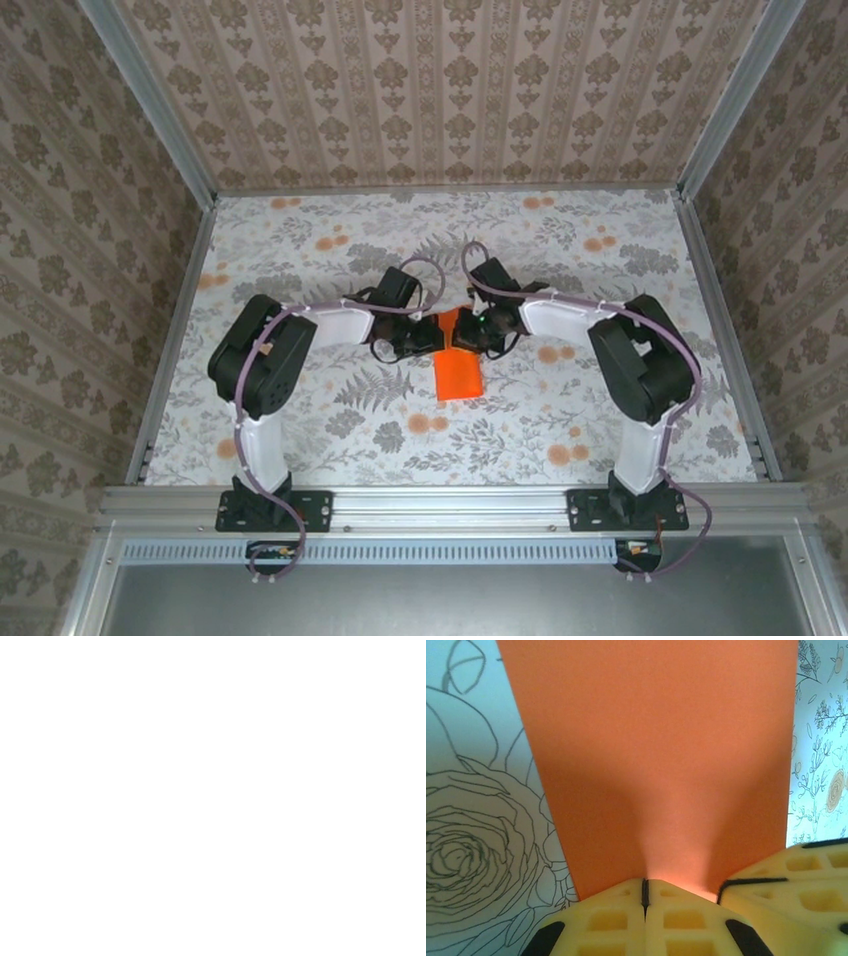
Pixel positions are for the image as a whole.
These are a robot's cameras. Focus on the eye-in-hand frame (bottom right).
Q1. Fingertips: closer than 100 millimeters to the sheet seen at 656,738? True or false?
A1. True.

